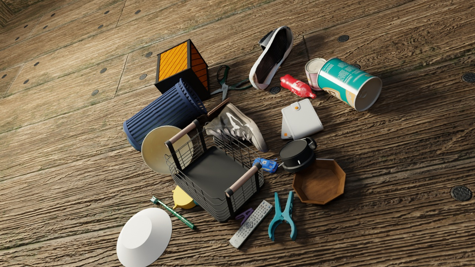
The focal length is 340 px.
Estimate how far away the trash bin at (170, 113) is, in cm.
110.4
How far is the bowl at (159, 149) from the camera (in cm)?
103.6
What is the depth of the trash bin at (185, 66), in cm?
121.6
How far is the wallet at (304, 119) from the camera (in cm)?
96.9
